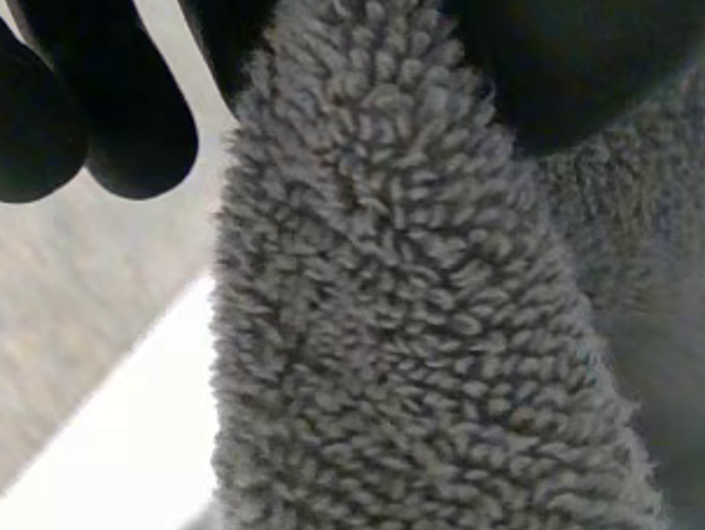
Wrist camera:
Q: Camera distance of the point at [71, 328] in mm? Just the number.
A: 643
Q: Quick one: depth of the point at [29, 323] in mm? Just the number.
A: 632
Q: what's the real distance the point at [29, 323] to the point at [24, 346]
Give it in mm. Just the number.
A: 17
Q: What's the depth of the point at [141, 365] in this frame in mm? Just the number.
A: 628
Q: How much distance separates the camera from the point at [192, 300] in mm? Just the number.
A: 648
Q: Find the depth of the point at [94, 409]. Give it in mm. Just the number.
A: 632
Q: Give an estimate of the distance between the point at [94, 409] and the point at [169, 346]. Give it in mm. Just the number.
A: 74
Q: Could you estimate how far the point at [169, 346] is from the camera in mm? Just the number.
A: 615
